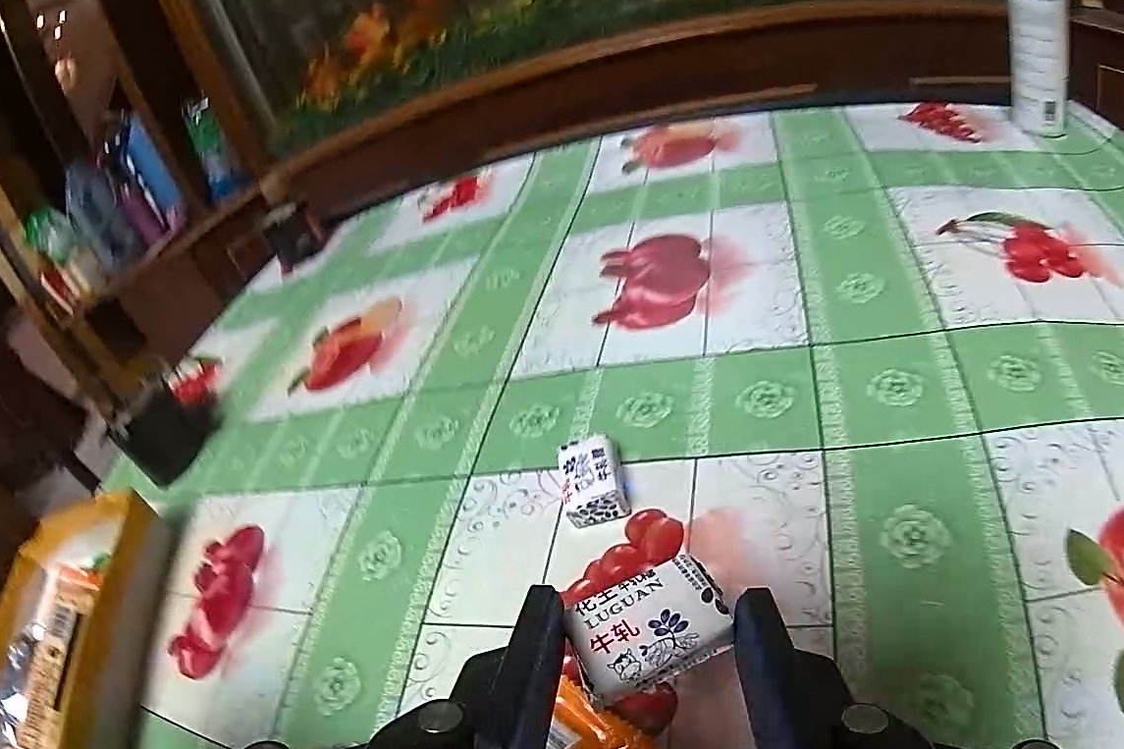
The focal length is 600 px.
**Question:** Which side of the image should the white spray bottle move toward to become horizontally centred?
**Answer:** left

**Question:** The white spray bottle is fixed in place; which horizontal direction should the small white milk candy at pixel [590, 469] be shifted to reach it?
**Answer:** right

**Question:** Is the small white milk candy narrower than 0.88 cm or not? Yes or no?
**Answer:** No

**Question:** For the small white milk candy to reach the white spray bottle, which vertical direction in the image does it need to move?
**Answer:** up

